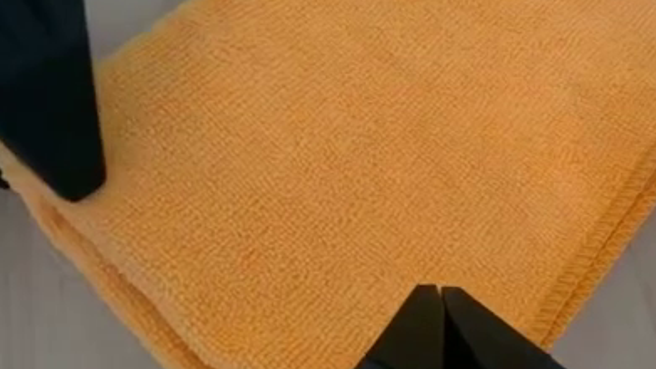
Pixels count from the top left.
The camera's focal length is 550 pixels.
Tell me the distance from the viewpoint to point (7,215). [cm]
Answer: 18.0 cm
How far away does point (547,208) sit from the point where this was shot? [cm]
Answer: 16.9 cm
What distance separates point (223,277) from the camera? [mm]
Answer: 161 mm
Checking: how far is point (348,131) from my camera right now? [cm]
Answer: 18.1 cm
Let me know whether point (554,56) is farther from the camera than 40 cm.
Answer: No
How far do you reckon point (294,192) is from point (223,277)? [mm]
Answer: 34 mm
